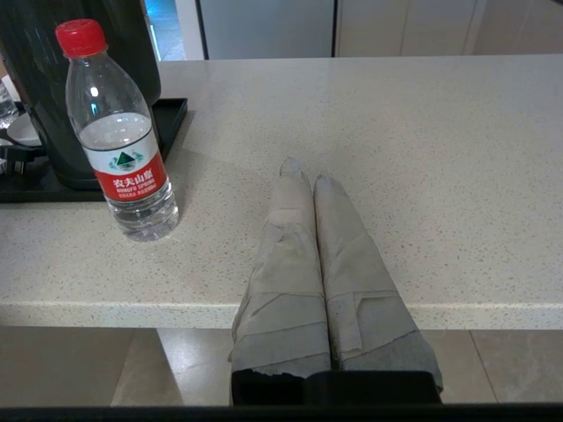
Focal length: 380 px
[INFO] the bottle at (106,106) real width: 0.060 m.
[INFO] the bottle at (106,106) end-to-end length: 0.202 m.
